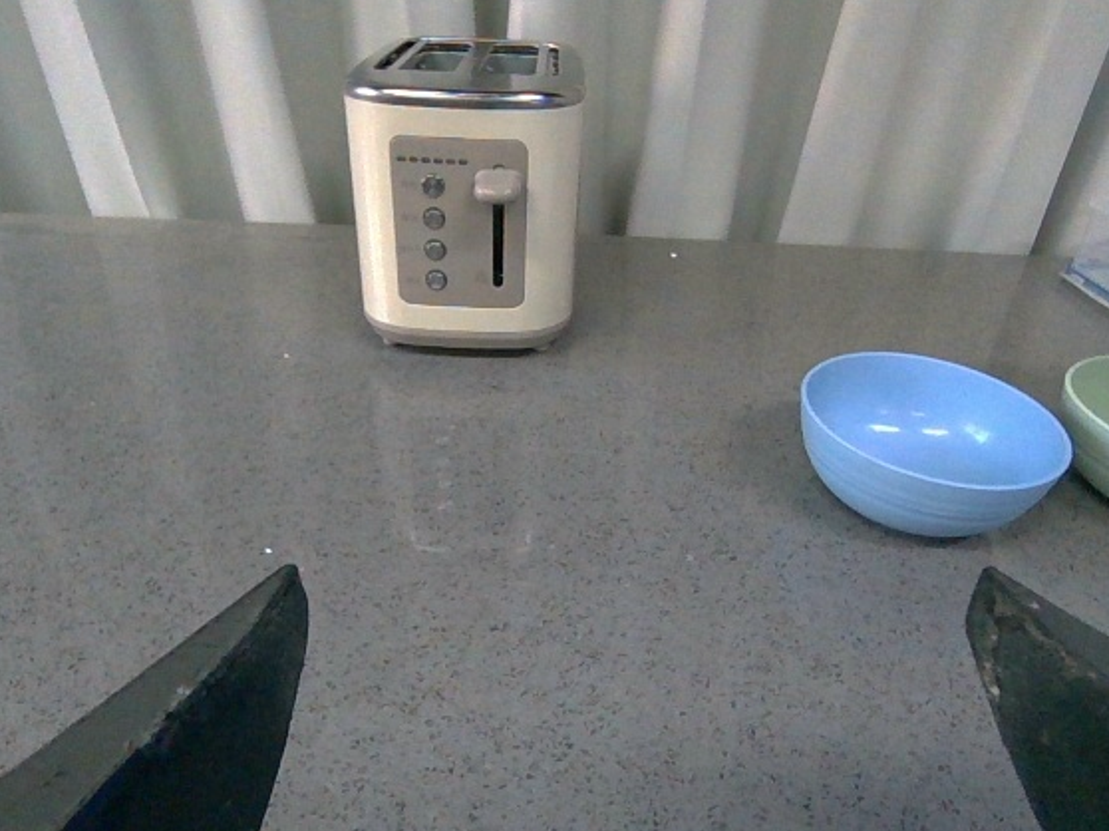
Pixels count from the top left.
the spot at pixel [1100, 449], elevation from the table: 35 mm
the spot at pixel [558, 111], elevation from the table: 170 mm
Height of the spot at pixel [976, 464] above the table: 18 mm
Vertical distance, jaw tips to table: 184 mm
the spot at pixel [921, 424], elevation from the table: 22 mm
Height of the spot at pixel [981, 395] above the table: 47 mm
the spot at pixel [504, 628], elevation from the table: 0 mm
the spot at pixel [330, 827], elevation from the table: 0 mm
